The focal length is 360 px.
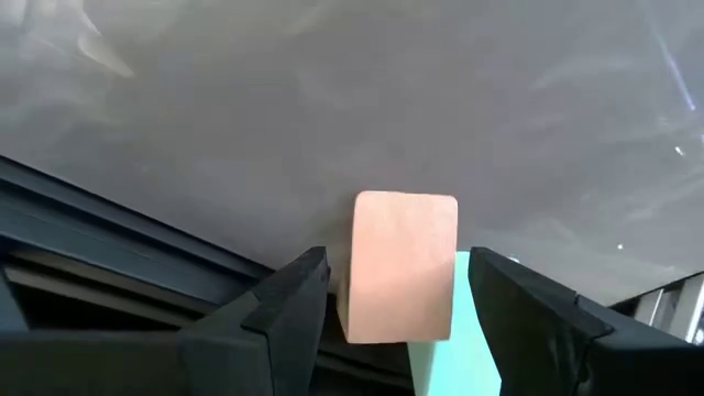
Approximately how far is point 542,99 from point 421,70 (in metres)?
0.03

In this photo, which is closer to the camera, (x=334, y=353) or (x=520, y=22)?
(x=520, y=22)

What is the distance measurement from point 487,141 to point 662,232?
0.09 meters

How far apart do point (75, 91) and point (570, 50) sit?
108 millimetres

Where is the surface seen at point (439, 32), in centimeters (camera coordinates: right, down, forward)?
(1.7, -3.4, 7.2)

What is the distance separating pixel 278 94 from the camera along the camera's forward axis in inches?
3.14

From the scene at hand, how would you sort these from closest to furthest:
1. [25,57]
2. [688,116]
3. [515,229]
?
[25,57] → [688,116] → [515,229]

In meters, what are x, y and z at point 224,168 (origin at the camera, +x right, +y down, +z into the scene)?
(-0.035, -0.009, 0.095)

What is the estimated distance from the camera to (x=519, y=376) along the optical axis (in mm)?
75

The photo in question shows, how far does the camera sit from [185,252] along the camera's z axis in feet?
0.35

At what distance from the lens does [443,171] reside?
100 millimetres

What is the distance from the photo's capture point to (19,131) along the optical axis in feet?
0.27

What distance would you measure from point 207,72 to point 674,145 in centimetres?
12.3

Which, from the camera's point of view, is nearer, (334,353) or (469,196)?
(469,196)

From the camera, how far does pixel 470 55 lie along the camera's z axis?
7.6 cm

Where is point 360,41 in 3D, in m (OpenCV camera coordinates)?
(0.001, -0.033, 0.072)

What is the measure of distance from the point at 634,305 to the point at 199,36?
0.19m

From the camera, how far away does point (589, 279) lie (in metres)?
0.15

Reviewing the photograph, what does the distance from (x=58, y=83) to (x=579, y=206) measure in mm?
144

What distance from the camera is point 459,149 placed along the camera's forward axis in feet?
0.31

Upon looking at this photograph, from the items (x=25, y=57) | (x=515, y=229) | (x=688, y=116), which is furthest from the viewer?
(x=515, y=229)

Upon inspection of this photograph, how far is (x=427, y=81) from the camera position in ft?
0.26
